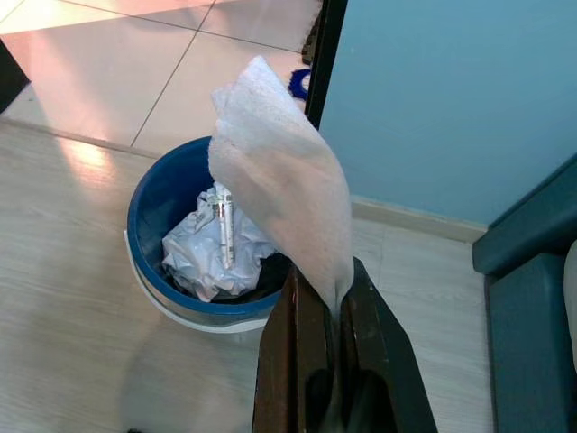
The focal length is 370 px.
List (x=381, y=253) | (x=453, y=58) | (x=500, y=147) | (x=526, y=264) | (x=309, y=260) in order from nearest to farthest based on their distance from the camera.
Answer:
(x=309, y=260), (x=453, y=58), (x=500, y=147), (x=526, y=264), (x=381, y=253)

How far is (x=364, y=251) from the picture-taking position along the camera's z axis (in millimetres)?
851

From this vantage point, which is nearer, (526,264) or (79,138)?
(526,264)

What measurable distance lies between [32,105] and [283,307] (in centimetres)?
118.1

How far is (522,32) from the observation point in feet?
1.45

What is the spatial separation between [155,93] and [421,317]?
0.90m

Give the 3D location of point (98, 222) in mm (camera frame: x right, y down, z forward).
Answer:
(-432, 19, 847)

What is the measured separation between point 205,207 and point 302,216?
577mm

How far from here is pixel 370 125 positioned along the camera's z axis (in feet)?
2.06

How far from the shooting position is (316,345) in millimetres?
66

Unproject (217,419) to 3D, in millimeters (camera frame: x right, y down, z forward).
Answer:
(-126, 367, 666)

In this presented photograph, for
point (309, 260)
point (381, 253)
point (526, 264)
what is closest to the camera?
point (309, 260)

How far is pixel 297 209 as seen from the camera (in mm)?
73

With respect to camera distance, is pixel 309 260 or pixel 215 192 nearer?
pixel 309 260

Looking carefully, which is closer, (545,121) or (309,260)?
(309,260)

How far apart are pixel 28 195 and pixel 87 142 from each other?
18.3 centimetres

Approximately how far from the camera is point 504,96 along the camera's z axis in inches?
20.47

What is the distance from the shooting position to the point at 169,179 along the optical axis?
581 millimetres

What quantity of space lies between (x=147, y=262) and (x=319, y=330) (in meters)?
0.47

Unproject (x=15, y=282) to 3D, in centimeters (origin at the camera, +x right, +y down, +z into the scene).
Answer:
(-56.4, 14.2, 77.1)

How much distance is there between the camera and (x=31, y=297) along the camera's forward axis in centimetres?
75.8

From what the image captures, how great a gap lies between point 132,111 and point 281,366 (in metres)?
1.07

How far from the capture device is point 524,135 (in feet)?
1.86
